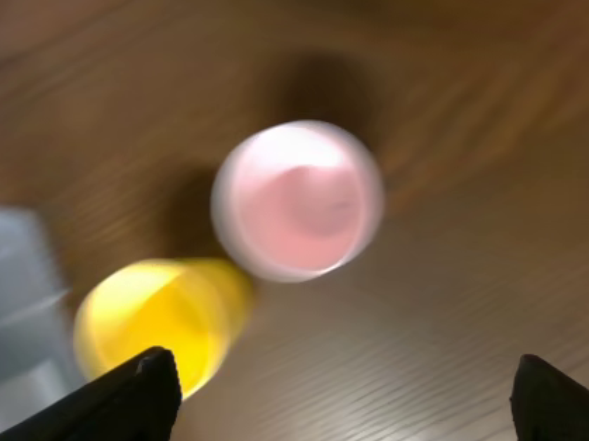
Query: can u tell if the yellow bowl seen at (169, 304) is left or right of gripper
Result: Left, no doubt.
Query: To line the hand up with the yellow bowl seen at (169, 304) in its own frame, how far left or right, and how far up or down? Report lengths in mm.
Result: The gripper should go 95 mm to the left and 75 mm down.
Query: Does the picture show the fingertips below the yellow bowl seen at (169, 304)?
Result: Yes.
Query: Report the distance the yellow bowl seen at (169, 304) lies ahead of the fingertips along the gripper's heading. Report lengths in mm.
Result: 139 mm ahead.
